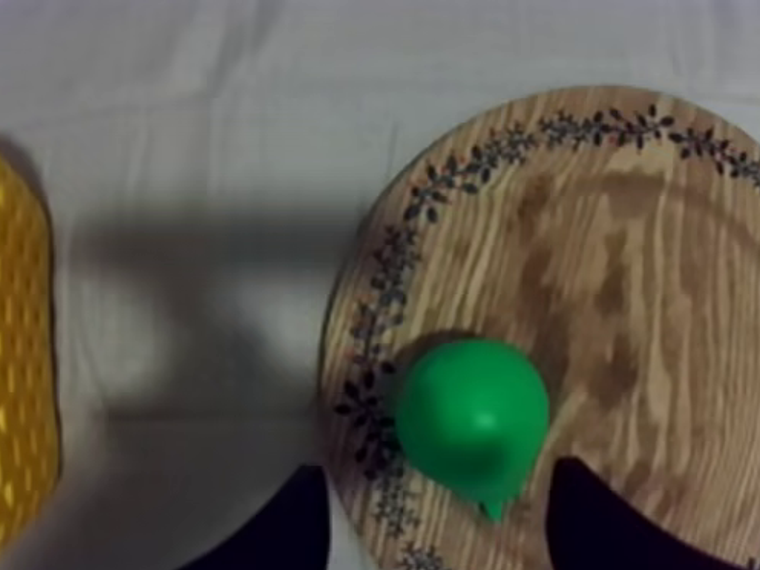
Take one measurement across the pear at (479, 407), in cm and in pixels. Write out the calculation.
Real span: about 7.3 cm
Endpoints: (430, 479), (520, 350)
Apparent span = sqrt((520 - 430)^2 + (479 - 350)^2) = 157 px
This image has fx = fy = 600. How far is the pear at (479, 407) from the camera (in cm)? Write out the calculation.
Distance = focal length * real span / apparent span = 600 * 7.3 / 157 = 27.9 cm
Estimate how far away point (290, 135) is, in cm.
30.3
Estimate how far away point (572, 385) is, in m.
0.299
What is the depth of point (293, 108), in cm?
30.4
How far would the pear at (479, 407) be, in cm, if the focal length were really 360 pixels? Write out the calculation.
Distance = focal length * real span / apparent span = 360 * 7.3 / 157 = 16.7 cm
